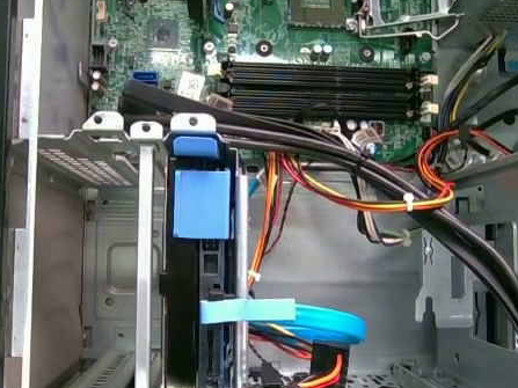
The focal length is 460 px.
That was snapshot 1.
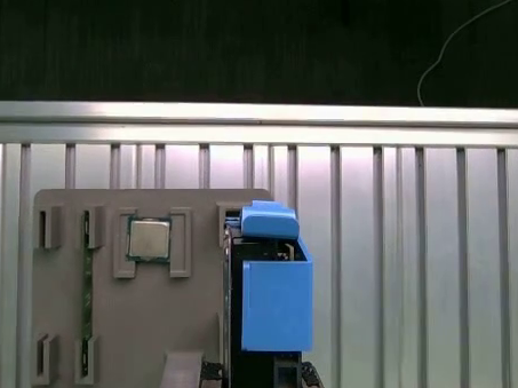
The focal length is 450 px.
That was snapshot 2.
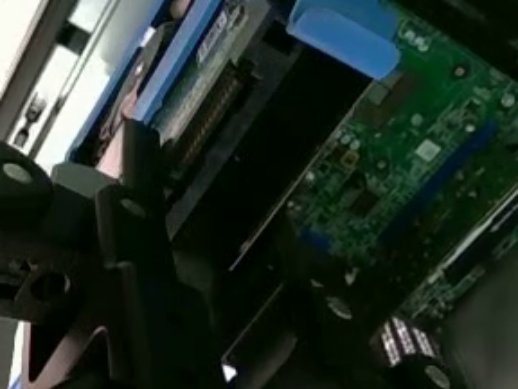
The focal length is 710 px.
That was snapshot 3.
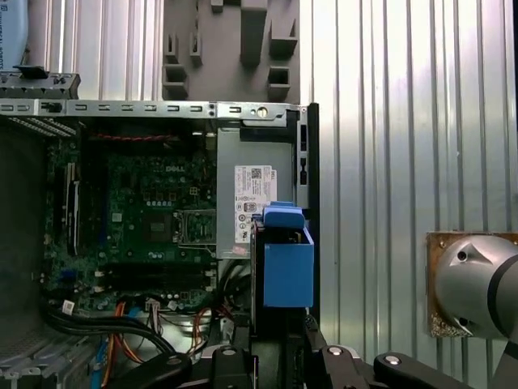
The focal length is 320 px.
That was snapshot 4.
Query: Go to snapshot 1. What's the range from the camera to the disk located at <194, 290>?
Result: 0.176 meters
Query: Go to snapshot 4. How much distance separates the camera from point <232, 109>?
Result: 0.312 meters
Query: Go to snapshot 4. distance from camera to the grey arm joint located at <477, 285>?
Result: 0.412 meters
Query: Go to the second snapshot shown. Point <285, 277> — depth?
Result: 0.124 meters
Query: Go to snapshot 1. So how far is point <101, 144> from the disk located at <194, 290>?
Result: 0.074 meters
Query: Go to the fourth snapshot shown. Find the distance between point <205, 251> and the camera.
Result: 0.456 meters
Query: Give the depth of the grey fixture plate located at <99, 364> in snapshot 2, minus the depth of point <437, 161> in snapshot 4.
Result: -0.121 meters
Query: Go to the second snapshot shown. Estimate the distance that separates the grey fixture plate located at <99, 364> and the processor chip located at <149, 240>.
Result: 0.114 meters
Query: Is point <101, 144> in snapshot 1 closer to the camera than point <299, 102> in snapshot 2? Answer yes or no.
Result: yes
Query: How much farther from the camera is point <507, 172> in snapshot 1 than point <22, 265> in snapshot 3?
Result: 0.155 meters
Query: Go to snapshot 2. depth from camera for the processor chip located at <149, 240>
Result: 0.375 meters
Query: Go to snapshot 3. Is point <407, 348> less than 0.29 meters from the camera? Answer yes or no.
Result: no
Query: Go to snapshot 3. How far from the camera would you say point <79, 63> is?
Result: 0.300 meters
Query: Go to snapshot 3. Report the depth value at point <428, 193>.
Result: 0.502 meters
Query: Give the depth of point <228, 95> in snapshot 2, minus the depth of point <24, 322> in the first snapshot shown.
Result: 1.068 meters
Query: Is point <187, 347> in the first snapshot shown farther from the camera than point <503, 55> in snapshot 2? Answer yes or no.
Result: no
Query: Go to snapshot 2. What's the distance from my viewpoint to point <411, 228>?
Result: 0.422 meters
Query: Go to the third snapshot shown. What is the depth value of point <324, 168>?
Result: 0.497 meters
